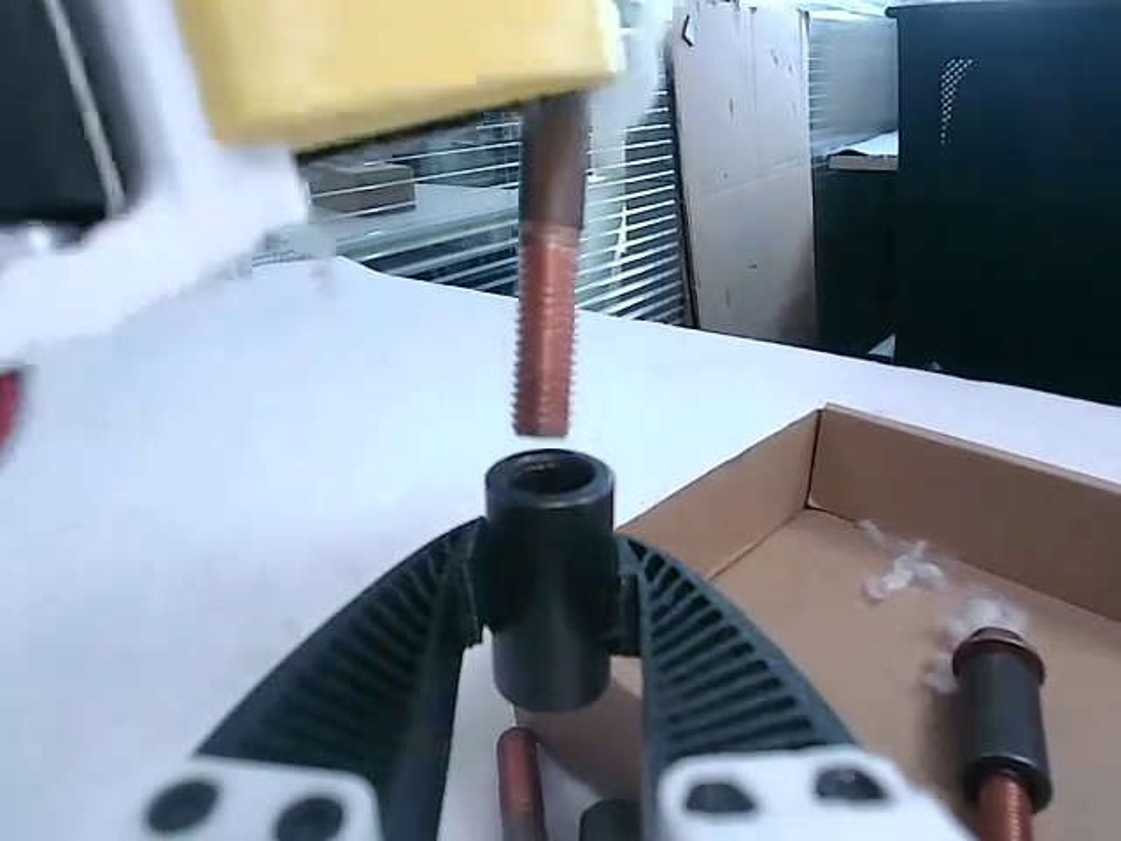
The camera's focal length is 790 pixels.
**open gripper how much for the black cylindrical sleeve at <547, 508>? Report lengths in mm.**
19 mm

**How long would the black cylindrical sleeve at <547, 508> be if I held it up to a ruler? Report lengths in mm.**
38 mm

